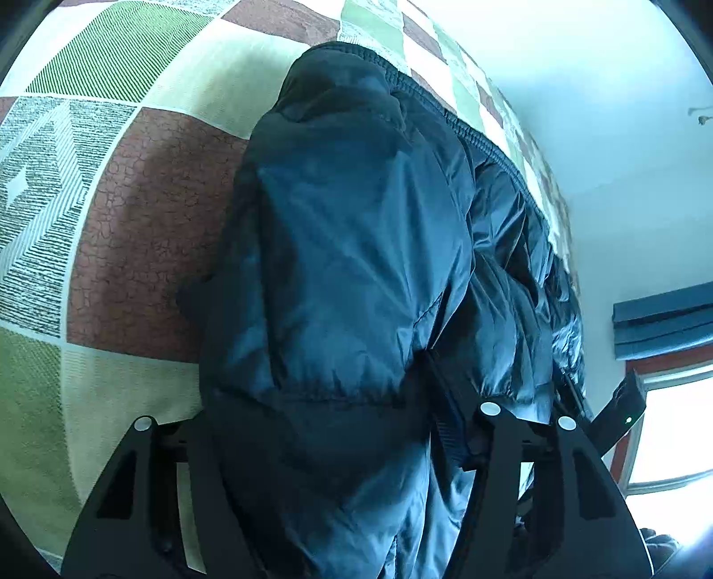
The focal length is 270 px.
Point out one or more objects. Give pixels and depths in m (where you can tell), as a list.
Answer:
- bedspread [134,223]: 0.075 m
- jacket [357,250]: 0.078 m
- dark blind [664,321]

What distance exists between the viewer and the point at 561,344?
0.307 meters

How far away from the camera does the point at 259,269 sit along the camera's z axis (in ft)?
0.235

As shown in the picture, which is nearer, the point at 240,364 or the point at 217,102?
the point at 240,364

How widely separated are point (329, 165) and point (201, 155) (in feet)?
0.219

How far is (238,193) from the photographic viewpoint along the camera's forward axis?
74 millimetres

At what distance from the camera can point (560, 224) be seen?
73.1cm

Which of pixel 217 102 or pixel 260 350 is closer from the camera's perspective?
pixel 260 350

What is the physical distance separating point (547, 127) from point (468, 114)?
0.668 m

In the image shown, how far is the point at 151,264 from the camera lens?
3.09 inches

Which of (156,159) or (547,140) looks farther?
(547,140)

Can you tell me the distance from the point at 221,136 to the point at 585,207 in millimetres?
1471

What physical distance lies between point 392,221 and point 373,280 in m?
0.020

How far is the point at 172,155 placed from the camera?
0.086 metres

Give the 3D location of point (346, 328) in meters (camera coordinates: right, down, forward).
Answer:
(-0.003, 0.011, 0.074)

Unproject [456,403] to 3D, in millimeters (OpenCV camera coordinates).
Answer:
(29, 35, 72)

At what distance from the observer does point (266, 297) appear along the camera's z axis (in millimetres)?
71

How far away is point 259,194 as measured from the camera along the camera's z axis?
0.232 feet
